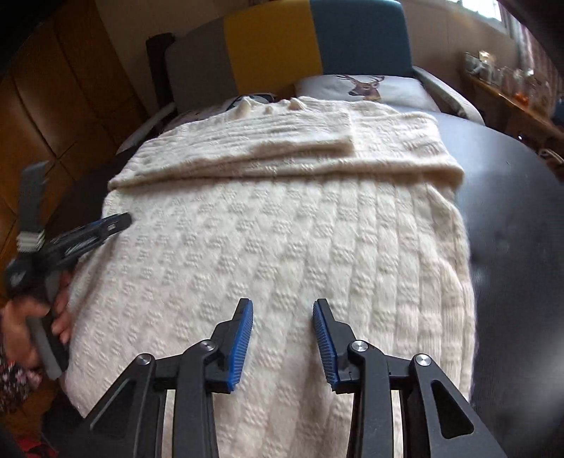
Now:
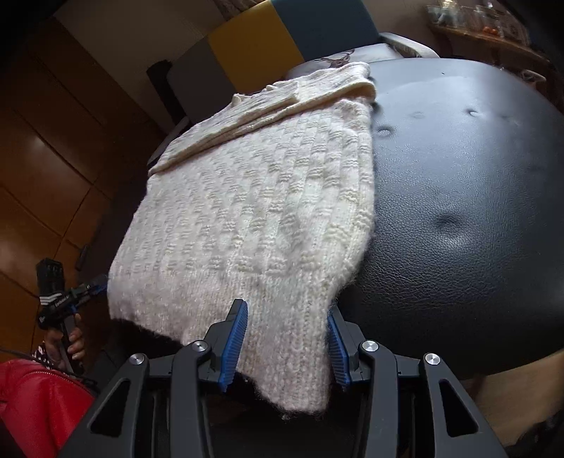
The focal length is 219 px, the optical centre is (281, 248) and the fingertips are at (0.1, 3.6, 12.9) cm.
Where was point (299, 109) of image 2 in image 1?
[357, 169]
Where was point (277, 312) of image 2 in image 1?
out of view
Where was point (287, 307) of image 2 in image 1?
out of view
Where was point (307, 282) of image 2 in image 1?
out of view
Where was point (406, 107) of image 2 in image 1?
[488, 217]
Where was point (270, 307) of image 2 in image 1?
out of view
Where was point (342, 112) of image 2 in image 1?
[432, 214]
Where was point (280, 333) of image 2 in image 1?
out of view
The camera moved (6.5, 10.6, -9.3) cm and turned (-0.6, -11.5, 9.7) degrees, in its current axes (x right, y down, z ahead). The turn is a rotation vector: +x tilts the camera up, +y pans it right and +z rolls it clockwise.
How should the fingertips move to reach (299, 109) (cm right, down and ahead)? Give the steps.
Match in image 1: (357, 169)
Lens distortion: large, but it mostly cancels out here
Corrected for the turn = (357, 169) rotated by (0.6, 11.5, -9.7) degrees = (394, 142)
Disparity in x = 394 − 299 = 95 px
Pixels from centre = 394 − 281 = 113 px
Depth = (focal length × move right − pixels from centre × move ahead) / disparity = (219 × 6.5 − 113 × (-9.3)) / 95 = (1423.5 − (-1050.9)) / 95 = 2474.4 / 95 = 26.0 cm
Right of the camera ≈ 2.5 cm
Down from the camera ≈ -19.4 cm
From the fingertips = (right, down, depth) − fingertips = (2.5, -19.4, 26.0) − (0.1, 3.6, 12.9) = (2.4, -23.0, 13.1) cm
Between the fingers? no
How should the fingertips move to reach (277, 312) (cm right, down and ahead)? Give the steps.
Match in image 1: out of view, so can't triangulate
Estimated depth ≈ 12.9 cm
Right of the camera = (x − centre x) × depth / focal length = (277 − 281) × 12.9 / 219 = -0.2 cm
Down from the camera = (y − centre y) × depth / focal length = (312 − 248) × 12.9 / 219 = 3.8 cm
From the fingertips = (right, down, depth) − fingertips = (-0.2, 3.8, 12.9) − (0.1, 3.6, 12.9) = (-0.3, 0.2, 0.0) cm
Between the fingers? yes
